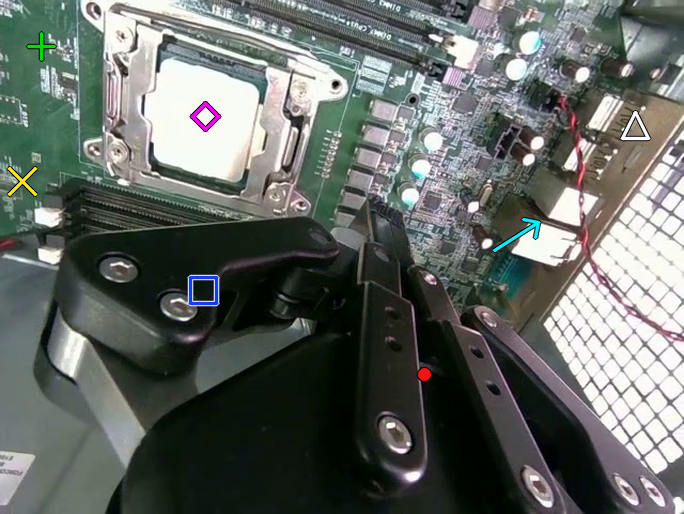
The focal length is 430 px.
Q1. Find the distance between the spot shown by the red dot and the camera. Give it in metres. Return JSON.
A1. {"estimate_m": 0.094}

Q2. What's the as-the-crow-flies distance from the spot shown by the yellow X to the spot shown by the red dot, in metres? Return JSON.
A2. {"estimate_m": 0.202}

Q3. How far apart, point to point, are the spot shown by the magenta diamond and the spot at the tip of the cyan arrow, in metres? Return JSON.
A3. {"estimate_m": 0.141}

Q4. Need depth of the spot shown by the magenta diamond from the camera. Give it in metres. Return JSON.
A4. {"estimate_m": 0.169}

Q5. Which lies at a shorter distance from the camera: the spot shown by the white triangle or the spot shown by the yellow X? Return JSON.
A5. {"estimate": "spot shown by the white triangle"}

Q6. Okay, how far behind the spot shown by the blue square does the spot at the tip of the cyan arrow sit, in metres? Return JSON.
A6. {"estimate_m": 0.093}

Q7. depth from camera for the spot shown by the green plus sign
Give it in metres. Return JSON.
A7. {"estimate_m": 0.163}

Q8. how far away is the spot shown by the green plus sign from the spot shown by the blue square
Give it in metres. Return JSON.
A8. {"estimate_m": 0.151}

